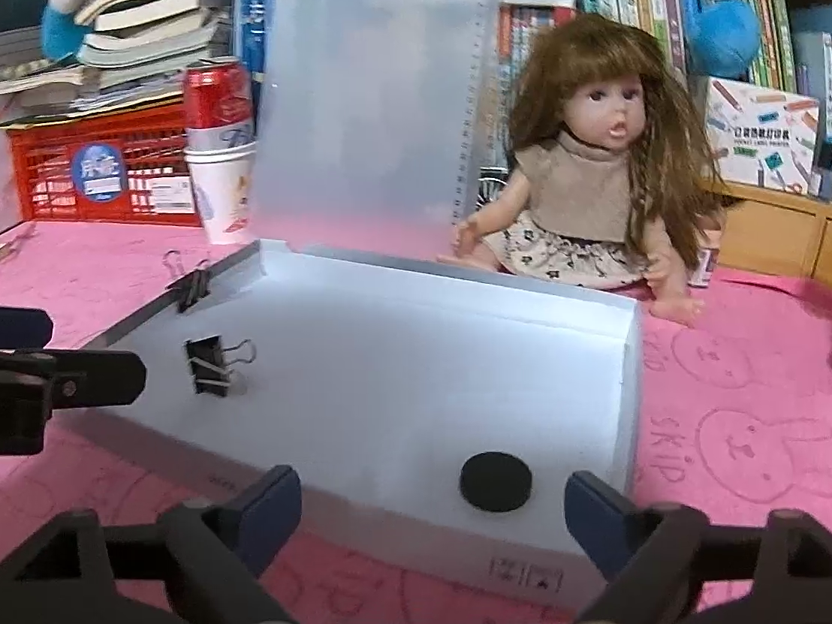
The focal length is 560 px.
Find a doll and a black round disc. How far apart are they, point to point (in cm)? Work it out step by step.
Doll: at (604, 200), depth ≈ 42.7 cm
Black round disc: at (496, 481), depth ≈ 25.0 cm
Difference across the image ≈ 20.7 cm
Depth difference = 42.7 - 25.0 = 17.7 cm
Distance = √(difference across the image² + depth difference²) = √(20.7² + 17.7²) = 27.2 cm
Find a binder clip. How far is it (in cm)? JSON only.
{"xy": [212, 373], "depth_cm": 29.8}
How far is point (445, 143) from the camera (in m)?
0.46
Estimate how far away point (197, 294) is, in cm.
37.4
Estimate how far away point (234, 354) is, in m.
0.34
